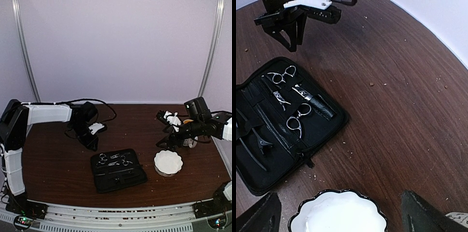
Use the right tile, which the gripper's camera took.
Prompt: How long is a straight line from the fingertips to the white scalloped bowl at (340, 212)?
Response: About 14.6 centimeters from the white scalloped bowl at (340, 212).

